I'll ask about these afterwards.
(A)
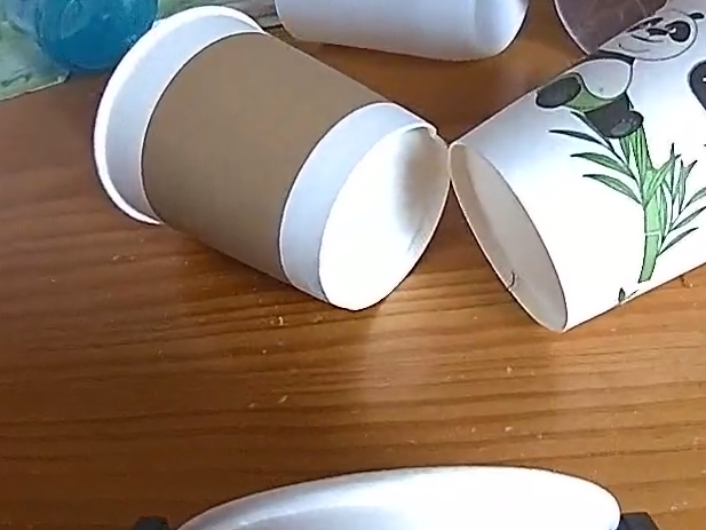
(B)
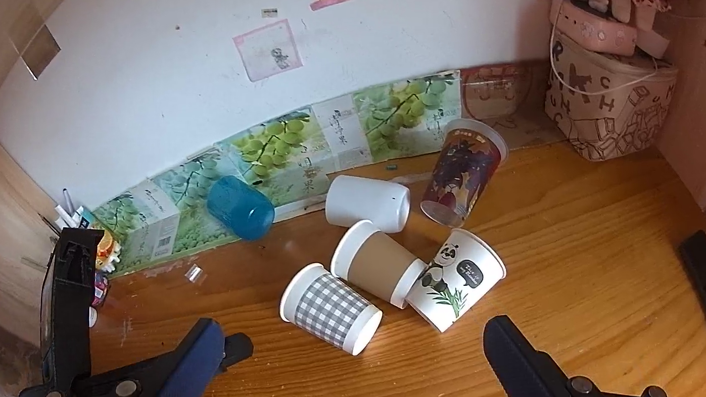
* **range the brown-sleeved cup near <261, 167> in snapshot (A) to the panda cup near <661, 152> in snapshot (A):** 3.6 inches
